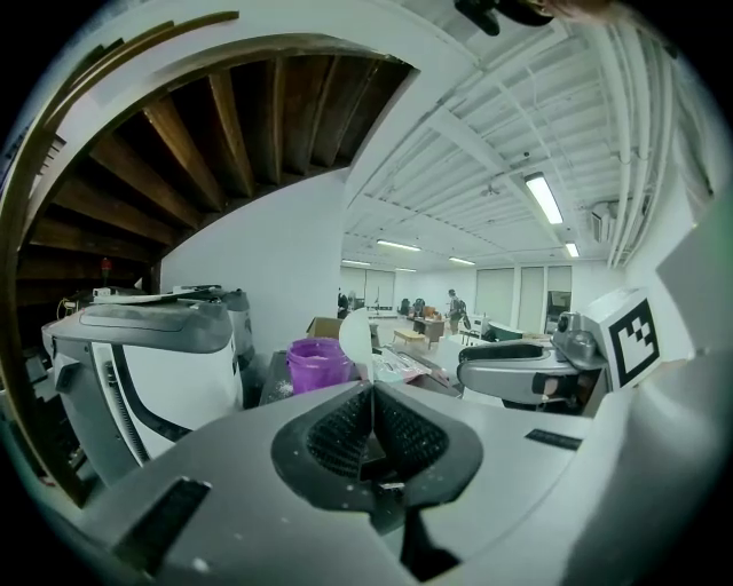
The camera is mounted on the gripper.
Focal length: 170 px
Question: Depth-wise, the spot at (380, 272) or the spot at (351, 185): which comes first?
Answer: Should be the spot at (351, 185).

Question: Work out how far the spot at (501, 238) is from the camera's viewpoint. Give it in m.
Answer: 3.21 meters from the camera.

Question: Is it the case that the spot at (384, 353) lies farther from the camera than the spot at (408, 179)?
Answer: no

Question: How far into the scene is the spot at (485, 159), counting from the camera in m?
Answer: It's 1.14 meters away.

